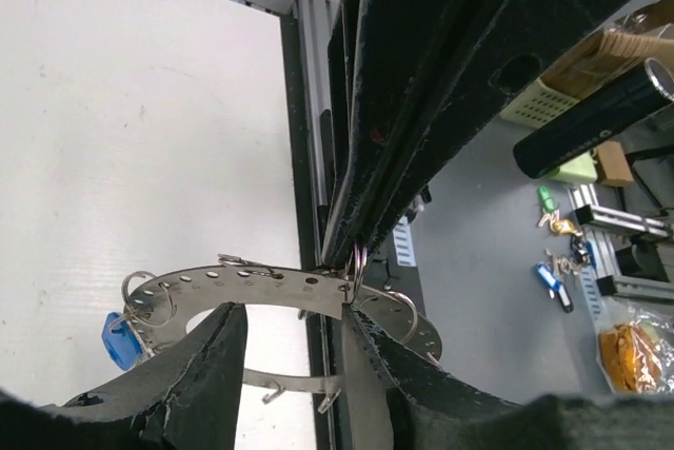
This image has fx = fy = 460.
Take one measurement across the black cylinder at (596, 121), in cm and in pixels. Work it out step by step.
Physical size ≈ 6.7 cm
Edges: (583, 99), (606, 139)
Size in pixels = sqrt((606 - 583)^2 + (139 - 99)^2) = 46 px
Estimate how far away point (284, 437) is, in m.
0.411
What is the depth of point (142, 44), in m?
0.495
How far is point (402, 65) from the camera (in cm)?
10.2
